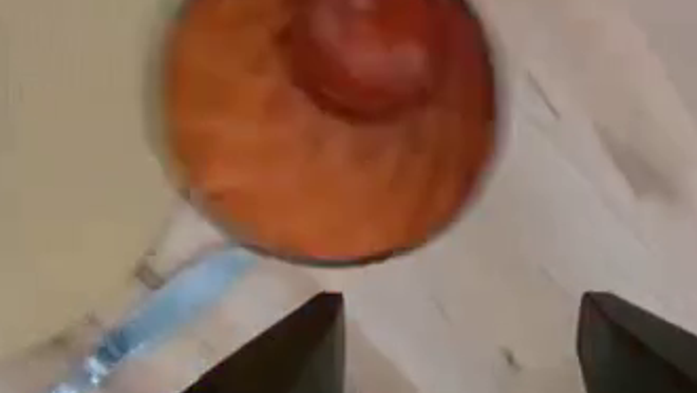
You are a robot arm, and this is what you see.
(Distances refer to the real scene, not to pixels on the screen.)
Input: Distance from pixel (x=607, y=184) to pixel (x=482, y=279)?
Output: 7.0 centimeters
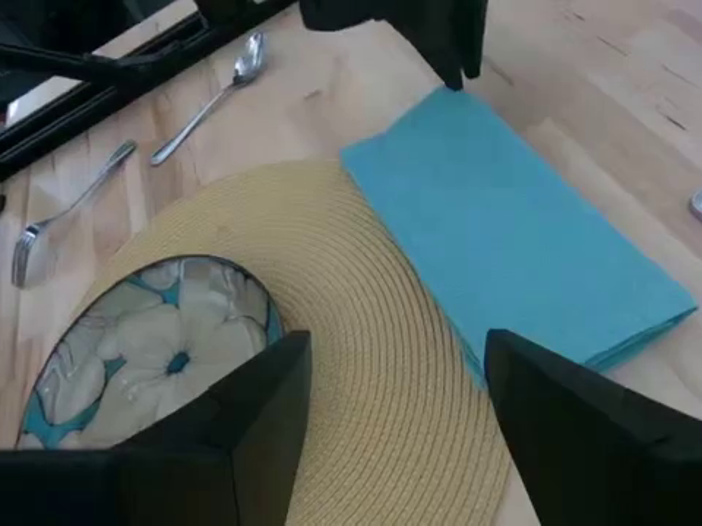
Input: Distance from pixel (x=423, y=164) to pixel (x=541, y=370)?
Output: 27.9 centimeters
